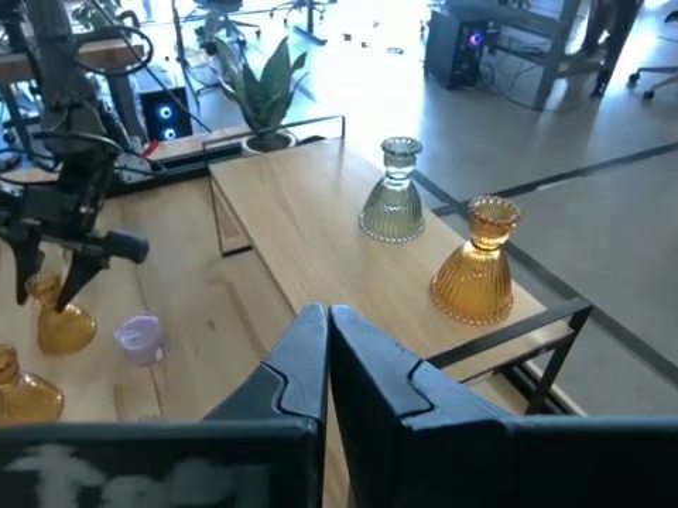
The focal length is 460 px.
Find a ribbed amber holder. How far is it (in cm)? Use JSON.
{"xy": [471, 281], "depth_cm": 36.5}
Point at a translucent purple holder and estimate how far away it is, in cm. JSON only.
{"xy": [139, 333], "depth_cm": 51.8}
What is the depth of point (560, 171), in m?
2.492
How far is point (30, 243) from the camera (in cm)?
49.5
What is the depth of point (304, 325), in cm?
9.2
